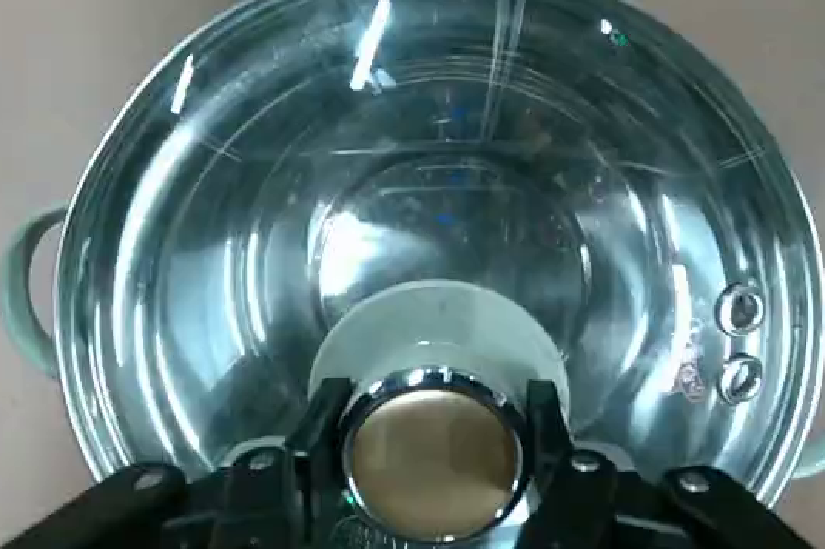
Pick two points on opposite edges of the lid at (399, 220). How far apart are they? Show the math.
Real size ≈ 23.4 cm
Endpoints: (71, 207), (815, 238)
Apparent size = √((815 − 71)² + (238 − 207)²) = 745 px
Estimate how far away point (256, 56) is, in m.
0.19
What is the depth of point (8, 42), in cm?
30.9
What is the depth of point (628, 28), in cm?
19.5
